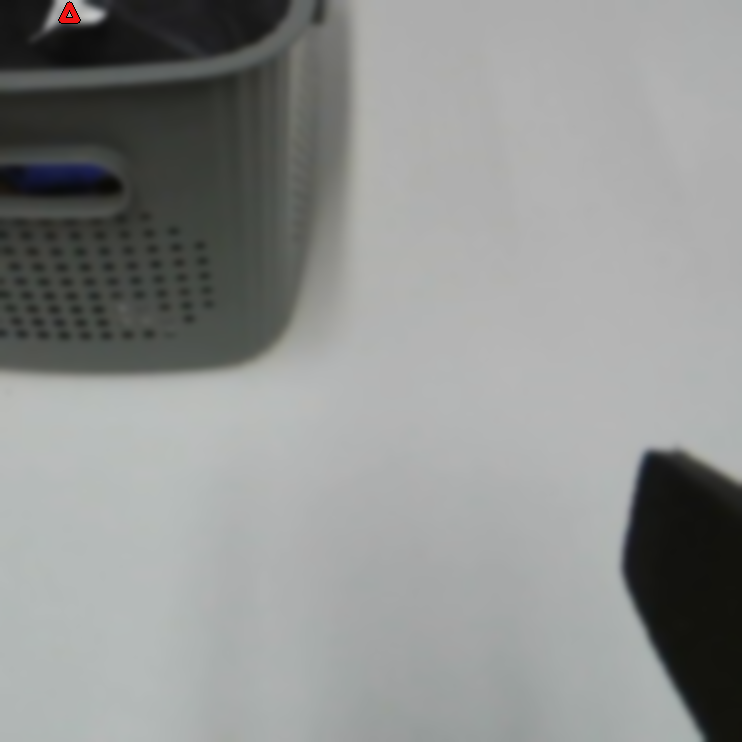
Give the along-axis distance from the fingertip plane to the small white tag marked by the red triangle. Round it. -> About 0.36 metres.
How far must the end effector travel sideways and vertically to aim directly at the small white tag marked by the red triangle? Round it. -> 0.11 metres left and 0.05 metres up.
